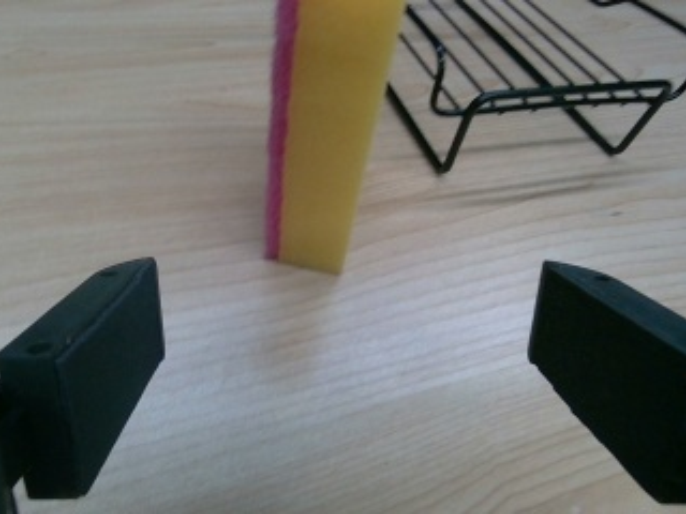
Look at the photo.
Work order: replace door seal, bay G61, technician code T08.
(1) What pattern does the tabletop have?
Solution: It has a pale, streaky wood grain.
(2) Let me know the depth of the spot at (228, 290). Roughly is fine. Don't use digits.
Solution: Seventeen centimetres
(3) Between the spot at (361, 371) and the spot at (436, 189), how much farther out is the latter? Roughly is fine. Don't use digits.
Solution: Six centimetres
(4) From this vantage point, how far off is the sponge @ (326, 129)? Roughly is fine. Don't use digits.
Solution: Thirteen centimetres
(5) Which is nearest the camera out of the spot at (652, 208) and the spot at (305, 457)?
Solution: The spot at (305, 457)
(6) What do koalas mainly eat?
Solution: Koalas mainly eat eucalyptus leaves.
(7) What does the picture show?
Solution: A yellow sponge with a pink layer stands on a light wooden surface near a black wire rack, with two dark gripper fingers at the sides.
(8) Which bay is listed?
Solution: Bay G61.
